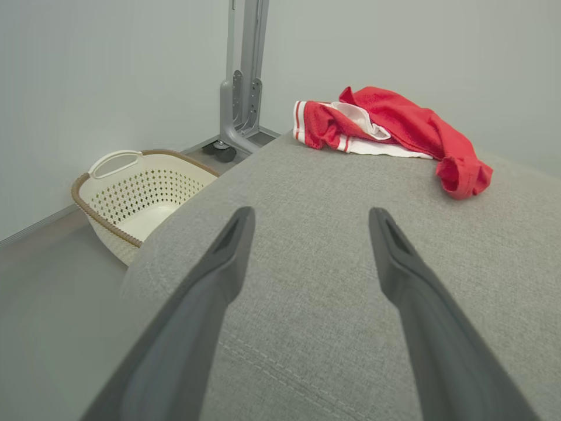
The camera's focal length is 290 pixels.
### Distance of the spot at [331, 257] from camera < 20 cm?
no

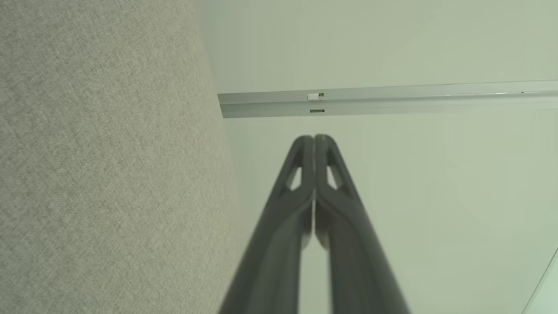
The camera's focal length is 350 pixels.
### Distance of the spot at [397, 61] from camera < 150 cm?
yes

